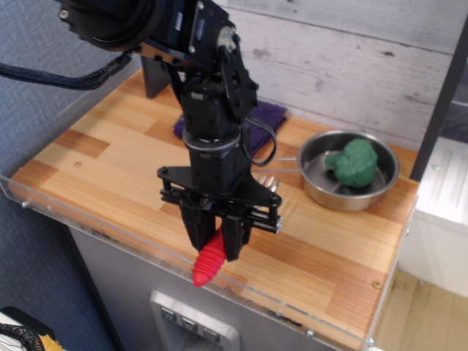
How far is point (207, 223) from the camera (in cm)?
36.7
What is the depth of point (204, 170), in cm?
31.5
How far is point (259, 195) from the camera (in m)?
0.321
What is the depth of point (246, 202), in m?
0.319
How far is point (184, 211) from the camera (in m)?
0.346
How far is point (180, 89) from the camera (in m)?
0.293
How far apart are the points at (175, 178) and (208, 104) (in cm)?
8.4
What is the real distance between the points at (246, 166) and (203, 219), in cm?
5.8
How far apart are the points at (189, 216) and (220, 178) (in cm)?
5.2
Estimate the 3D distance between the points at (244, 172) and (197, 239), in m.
0.068
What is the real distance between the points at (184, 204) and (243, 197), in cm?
5.1
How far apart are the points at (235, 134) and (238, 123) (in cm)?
1.5
